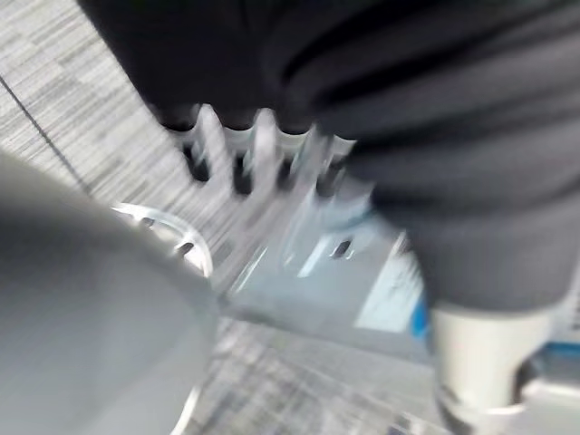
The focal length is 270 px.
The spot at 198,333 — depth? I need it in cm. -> 14.7 centimeters
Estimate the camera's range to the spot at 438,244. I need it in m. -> 0.087 meters
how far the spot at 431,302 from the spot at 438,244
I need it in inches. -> 0.7 inches
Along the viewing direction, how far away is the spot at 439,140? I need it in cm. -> 6.2 centimeters
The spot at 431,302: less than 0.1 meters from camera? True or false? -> true
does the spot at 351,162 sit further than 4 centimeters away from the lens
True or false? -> true
